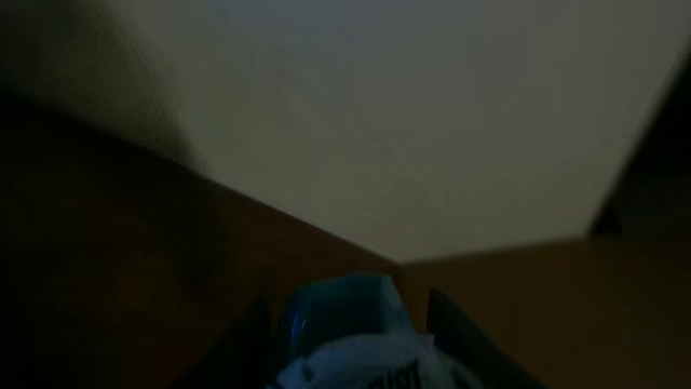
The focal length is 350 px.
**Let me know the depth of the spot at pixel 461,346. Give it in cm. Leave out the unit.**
6.8

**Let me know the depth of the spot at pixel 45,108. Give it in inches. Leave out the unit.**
8.1

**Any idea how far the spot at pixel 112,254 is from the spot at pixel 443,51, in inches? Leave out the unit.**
9.1

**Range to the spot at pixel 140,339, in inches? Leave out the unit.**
8.9

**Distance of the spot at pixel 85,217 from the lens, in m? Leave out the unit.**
0.212

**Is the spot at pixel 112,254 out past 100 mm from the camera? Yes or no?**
yes

